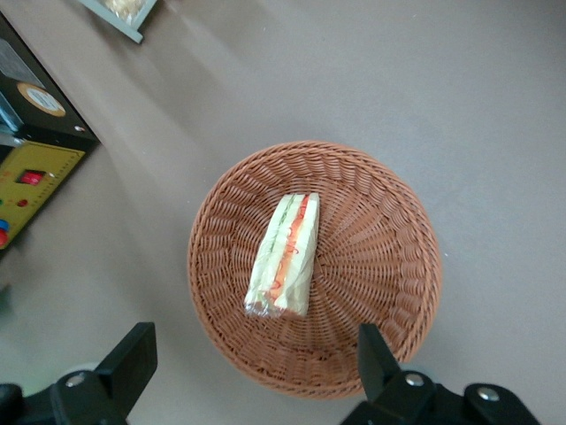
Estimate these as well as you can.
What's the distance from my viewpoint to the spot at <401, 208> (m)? 0.362 meters
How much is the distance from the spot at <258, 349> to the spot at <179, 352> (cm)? 14.2 centimeters
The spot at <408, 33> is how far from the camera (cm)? 40.5 centimeters
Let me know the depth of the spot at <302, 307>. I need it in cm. 35.4 centimeters
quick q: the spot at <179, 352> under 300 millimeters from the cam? no
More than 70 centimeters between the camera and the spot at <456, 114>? no
